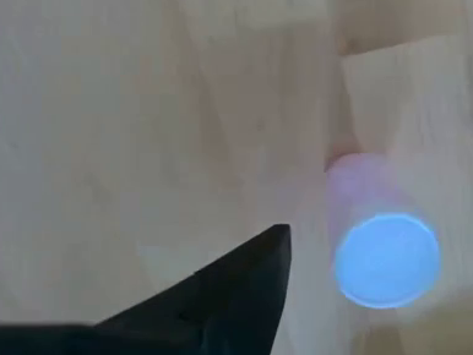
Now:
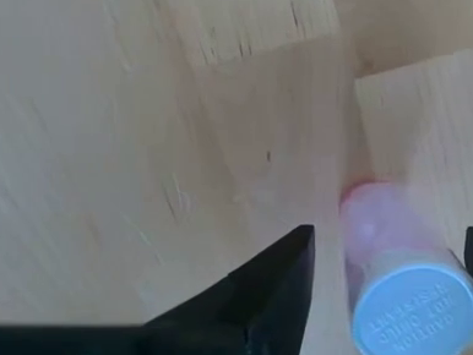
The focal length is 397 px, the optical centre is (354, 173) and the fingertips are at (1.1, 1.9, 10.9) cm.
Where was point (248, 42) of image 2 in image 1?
[243, 19]
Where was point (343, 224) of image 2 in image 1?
[328, 189]
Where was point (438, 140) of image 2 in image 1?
[417, 118]
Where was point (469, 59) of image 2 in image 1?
[445, 44]
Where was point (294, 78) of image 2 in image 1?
[285, 55]
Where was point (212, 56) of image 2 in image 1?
[208, 29]
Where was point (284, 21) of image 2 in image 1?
[279, 4]
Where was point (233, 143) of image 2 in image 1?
[228, 112]
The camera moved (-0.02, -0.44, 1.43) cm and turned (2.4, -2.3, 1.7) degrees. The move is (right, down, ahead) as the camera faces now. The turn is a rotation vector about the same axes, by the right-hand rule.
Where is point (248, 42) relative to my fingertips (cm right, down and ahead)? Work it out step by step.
Same point in image 1: (243, 19)
Lens distortion: small, but the point shifts too little to triangulate reliably
Depth ≈ 11.9 cm
Right of the camera = (x - centre x) * depth / focal length = (248 - 354) * 11.9 / 397 = -3.2 cm
Down from the camera = (y - centre y) * depth / focal length = (42 - 173) * 11.9 / 397 = -3.9 cm
Offset = (right, down, depth) - fingertips = (-3.2, -3.9, 11.9) - (1.1, 1.9, 10.9) = (-4.3, -5.8, 1.0) cm
Between the fingers? no
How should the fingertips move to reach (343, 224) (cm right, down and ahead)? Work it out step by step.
Same point in image 1: (328, 189)
Lens distortion: small
Corrected for the turn = (328, 189) rotated by (-2.4, 2.3, -1.7) degrees = (345, 206)
Parallax in y = 206 - 224 = -18 px
Pixels from centre = 206 - 173 = 33 px
Depth = (focal length * move down - pixels from centre * move ahead) / parallax = (397 * (-0.44) - 33 * 1.43) / (-18) = (-174.68 - 47.19) / (-18) = -221.87 / (-18) = 12.3 cm
Right of the camera = (x - centre x) * depth / focal length = (343 - 354) * 12.3 / 397 = -0.3 cm
Down from the camera = (y - centre y) * depth / focal length = (224 - 173) * 12.3 / 397 = 1.6 cm
Offset = (right, down, depth) - fingertips = (-0.3, 1.6, 12.3) - (1.1, 1.9, 10.9) = (-1.4, -0.3, 1.4) cm
Between the fingers? maybe
